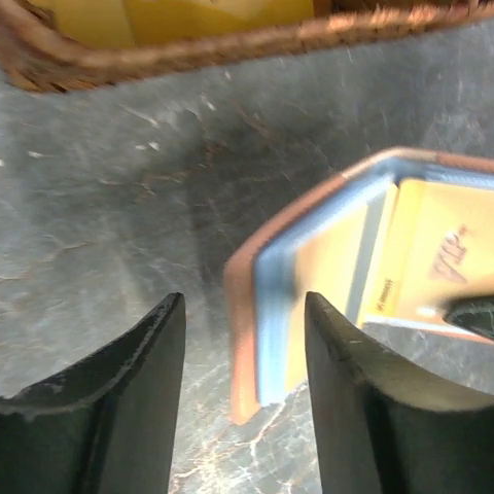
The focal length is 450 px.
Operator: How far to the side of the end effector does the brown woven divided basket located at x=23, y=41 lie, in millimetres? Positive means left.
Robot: +46
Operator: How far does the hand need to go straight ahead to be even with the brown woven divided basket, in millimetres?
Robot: 14
